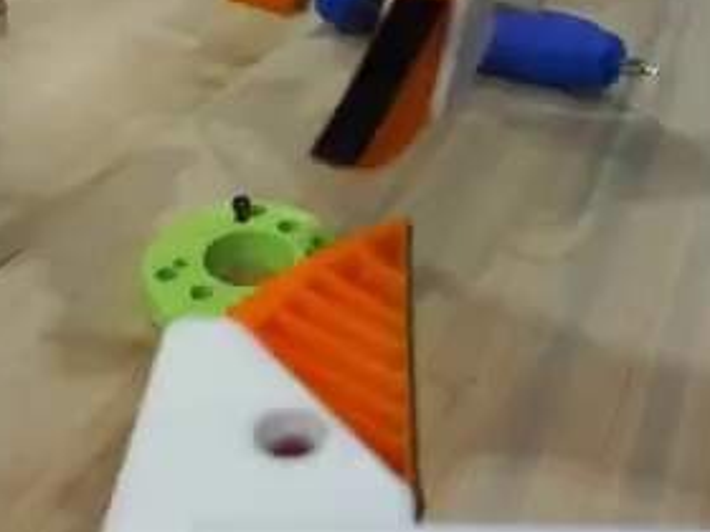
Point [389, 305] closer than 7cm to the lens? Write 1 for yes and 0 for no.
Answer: 0
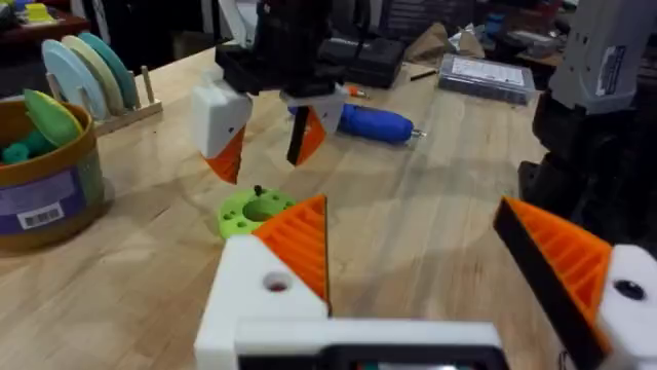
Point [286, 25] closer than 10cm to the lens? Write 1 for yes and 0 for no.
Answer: 0
